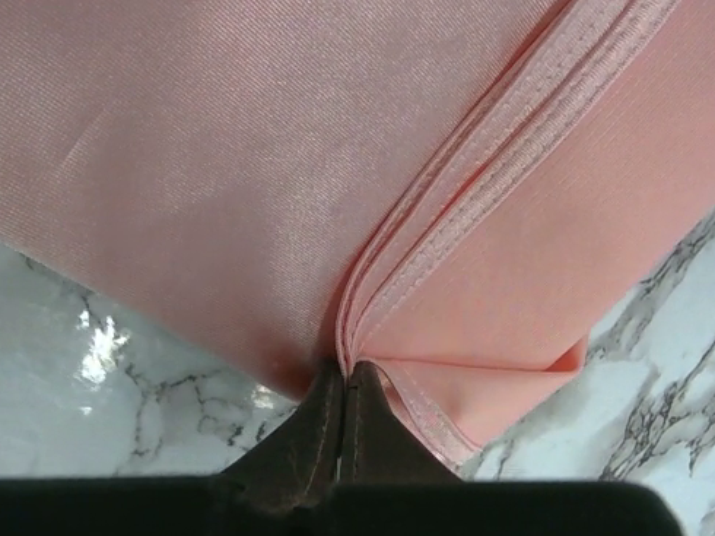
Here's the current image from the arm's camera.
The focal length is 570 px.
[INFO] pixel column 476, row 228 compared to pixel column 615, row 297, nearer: pixel column 476, row 228
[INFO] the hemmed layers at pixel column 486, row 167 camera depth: 5.1 in
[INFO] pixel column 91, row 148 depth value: 4.4 in
